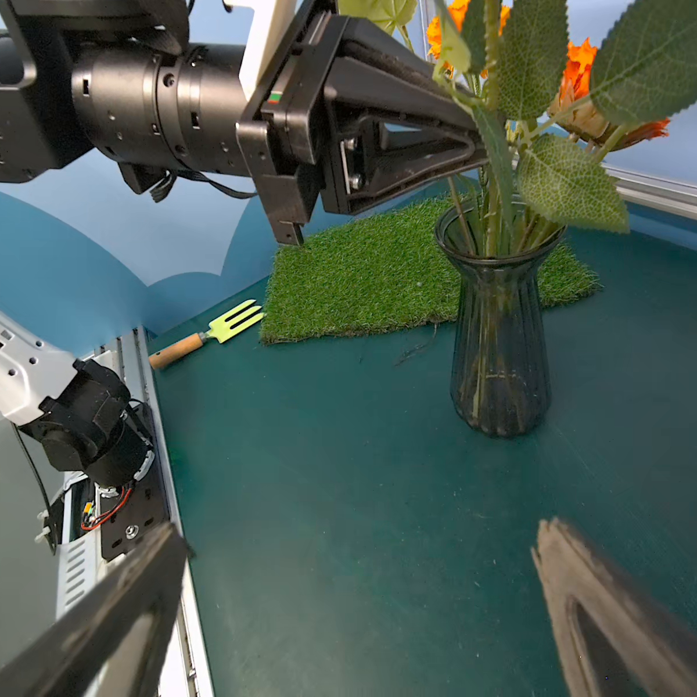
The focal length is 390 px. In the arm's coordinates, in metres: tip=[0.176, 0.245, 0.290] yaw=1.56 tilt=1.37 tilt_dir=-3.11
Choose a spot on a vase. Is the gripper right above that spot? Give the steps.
Vase: at (499, 364)
Spot straight below the gripper: below the picture
Error right in the picture ≈ 0.100 m
Error up in the picture ≈ 0.228 m
Picture right, in the arm's axes = (cos(yaw), sin(yaw)) = (cos(1.56), sin(1.56)) = (0.011, 1.000)
Picture up, in the arm's axes = (-sin(yaw), cos(yaw)) = (-1.000, 0.011)
Move = error right * picture right + error up * picture up = 0.100 * (0.011, 1.000) + 0.228 * (-1.000, 0.011) = (-0.227, 0.103) m
New position = tip + move = (0.176, 0.245) + (-0.227, 0.103) = (-0.051, 0.348) m
Length of the move = sqrt((-0.227)^2 + 0.103^2) = 0.249 m
Lined up (within 0.02 m)? 0.249 >= 0.02, so no
